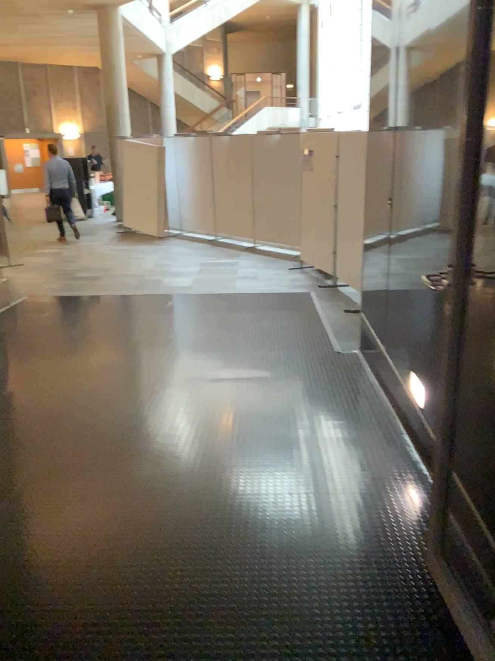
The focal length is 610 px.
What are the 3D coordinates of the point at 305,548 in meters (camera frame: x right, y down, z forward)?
(0.23, 0.86, 2.38)

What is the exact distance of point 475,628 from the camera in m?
1.75

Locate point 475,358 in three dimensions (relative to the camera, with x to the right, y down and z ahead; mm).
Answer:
(652, 80, 1727)

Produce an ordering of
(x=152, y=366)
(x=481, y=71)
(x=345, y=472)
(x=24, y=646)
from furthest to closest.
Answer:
(x=152, y=366) > (x=345, y=472) > (x=24, y=646) > (x=481, y=71)

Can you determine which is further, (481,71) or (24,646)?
(24,646)

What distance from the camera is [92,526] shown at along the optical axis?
257 centimetres

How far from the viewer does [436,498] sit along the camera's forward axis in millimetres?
2038

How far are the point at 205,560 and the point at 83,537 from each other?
535 millimetres

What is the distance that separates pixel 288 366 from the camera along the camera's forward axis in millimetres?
4628

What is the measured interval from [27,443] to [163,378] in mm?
1252

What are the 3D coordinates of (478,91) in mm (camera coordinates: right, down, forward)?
(635, -656, 1664)

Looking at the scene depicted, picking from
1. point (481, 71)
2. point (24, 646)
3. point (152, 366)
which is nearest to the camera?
point (481, 71)

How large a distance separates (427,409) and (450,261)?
1.66 ft

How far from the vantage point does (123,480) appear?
2951 mm

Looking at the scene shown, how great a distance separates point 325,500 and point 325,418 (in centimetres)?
98

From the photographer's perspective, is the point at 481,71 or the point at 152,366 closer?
the point at 481,71

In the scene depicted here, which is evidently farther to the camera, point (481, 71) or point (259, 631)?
point (259, 631)

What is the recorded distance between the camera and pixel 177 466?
3089mm

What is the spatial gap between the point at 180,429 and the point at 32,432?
861mm

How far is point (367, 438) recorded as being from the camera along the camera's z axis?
3.39 metres

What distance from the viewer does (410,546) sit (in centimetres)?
238

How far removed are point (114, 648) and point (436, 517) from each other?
1124 millimetres

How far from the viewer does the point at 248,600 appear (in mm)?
2099
